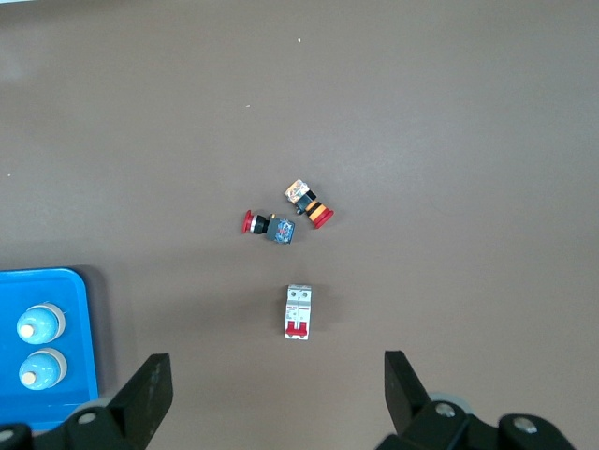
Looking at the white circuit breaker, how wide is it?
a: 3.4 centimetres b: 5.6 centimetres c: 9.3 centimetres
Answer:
a
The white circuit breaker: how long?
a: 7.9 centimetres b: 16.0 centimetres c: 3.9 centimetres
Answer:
a
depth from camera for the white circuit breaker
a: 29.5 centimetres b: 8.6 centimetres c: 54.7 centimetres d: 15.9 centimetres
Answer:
c
